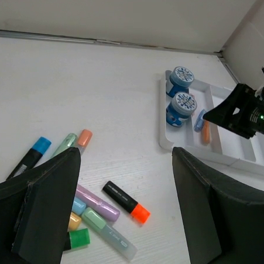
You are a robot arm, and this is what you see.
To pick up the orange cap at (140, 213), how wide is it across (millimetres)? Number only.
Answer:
31
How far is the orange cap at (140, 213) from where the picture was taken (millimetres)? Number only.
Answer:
429
